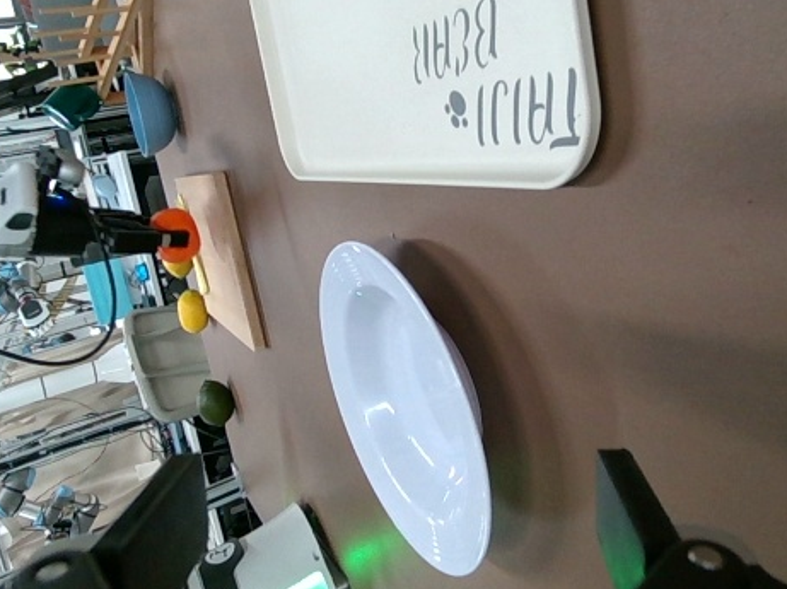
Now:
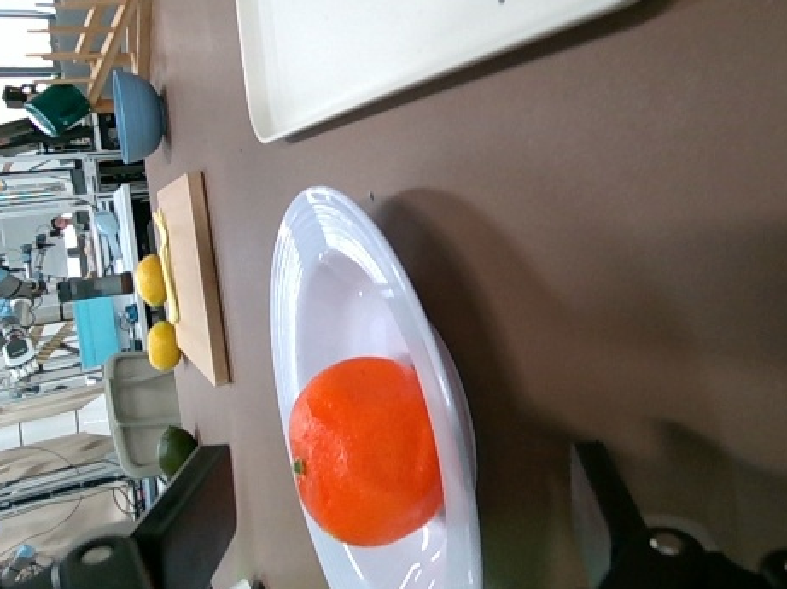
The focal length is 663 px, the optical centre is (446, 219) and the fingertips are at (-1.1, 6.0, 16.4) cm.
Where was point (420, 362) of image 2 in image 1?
[439, 360]
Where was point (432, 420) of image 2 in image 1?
[449, 396]
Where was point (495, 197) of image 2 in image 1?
[485, 261]
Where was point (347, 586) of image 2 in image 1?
[395, 502]
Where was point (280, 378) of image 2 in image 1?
[331, 366]
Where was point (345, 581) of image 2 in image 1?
[394, 499]
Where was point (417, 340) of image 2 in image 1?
[436, 346]
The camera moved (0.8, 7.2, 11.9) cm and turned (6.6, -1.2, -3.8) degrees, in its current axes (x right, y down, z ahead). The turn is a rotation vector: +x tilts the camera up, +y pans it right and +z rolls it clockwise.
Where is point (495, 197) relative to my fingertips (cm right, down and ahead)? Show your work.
In image 1: (485, 261)
Lens distortion: small
Without the rotation = (485, 261) rotated by (-6.6, 1.2, 3.8) degrees = (494, 342)
Parallax in y = 342 - 197 = 145 px
Pixels from centre = 342 - 219 = 123 px
Depth = (focal length × move down - pixels from centre × move ahead) / parallax = (663 × 7.2 - 123 × 11.9) / 145 = (4773.6 - 1463.7) / 145 = 3309.9 / 145 = 22.8 cm
Right of the camera = (x - centre x) × depth / focal length = (495 - 446) × 22.8 / 663 = 1.7 cm
Down from the camera = (y - centre y) × depth / focal length = (197 - 219) × 22.8 / 663 = -0.8 cm
From the fingertips = (right, down, depth) - fingertips = (1.7, -0.8, 22.8) - (-1.1, 6.0, 16.4) = (2.8, -6.8, 6.4) cm
If I closed now, would that point be between the fingertips? no
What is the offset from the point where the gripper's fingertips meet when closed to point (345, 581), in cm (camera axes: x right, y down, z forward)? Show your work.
In image 1: (394, 499)
Lens distortion: small
Without the rotation = (394, 499) rotated by (-6.6, 1.2, 3.8) degrees = (383, 589)
Parallax in x = 383 - 345 = 38 px
Pixels from centre = 383 - 446 = -63 px
Depth = (focal length × move right - pixels from centre × move ahead) / parallax = (663 × 0.8 - (-63) × 11.9) / 38 = (530.4 - (-749.7)) / 38 = 1280.1 / 38 = 33.7 cm
Right of the camera ≈ -5.2 cm
Down from the camera ≈ 18.6 cm
From the fingertips = (right, down, depth) - fingertips = (-5.2, 18.6, 33.7) - (-1.1, 6.0, 16.4) = (-4.1, 12.6, 17.3) cm
If I closed now, would that point be between the fingertips? no
